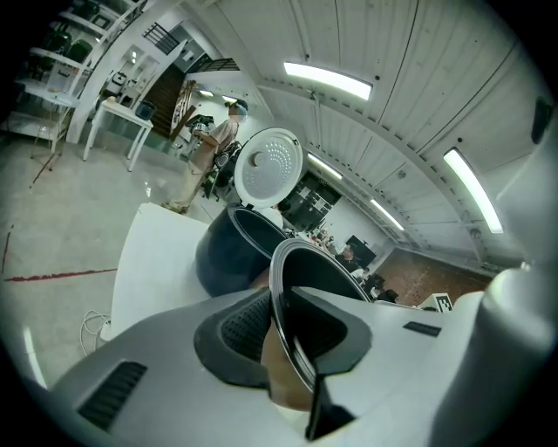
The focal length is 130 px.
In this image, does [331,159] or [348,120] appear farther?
[331,159]

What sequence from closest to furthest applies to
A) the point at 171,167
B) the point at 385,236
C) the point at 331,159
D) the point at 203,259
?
1. the point at 203,259
2. the point at 171,167
3. the point at 331,159
4. the point at 385,236

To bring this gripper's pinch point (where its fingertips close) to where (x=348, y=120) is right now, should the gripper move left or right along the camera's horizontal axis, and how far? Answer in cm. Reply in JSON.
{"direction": "right", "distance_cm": 108.7}

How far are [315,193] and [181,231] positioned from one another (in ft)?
16.539

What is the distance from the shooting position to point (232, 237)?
0.244 metres

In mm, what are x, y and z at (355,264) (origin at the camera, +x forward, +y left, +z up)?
(1962, -1247, -694)

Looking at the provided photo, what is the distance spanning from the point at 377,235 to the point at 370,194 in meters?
2.069

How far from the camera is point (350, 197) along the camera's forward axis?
14.919ft

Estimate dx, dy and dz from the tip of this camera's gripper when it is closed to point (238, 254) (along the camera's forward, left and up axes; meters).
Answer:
(0.131, 0.087, -0.006)

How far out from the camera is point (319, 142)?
10.932 ft

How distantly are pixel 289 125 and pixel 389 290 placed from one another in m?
4.729

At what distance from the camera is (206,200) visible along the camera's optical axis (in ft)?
8.030

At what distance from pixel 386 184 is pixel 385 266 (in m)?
3.131

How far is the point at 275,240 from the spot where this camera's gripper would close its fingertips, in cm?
36.3

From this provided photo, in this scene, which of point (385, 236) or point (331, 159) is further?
point (385, 236)

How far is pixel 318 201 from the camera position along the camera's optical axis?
16.260 feet

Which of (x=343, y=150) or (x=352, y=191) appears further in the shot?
(x=352, y=191)

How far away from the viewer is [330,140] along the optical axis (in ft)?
9.314

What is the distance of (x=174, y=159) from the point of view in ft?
8.587

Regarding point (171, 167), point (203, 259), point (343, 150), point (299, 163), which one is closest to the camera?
point (203, 259)

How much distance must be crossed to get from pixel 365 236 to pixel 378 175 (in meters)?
2.644

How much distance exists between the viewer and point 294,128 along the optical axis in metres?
3.157

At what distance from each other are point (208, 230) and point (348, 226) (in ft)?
16.884

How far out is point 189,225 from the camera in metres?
0.468

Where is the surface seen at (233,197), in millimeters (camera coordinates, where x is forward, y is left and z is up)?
(3117, 1159, 630)

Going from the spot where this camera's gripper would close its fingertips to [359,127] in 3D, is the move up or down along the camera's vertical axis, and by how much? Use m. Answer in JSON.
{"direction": "up", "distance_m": 1.574}

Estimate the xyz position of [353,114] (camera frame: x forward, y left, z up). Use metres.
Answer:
(1.576, -1.164, 1.724)
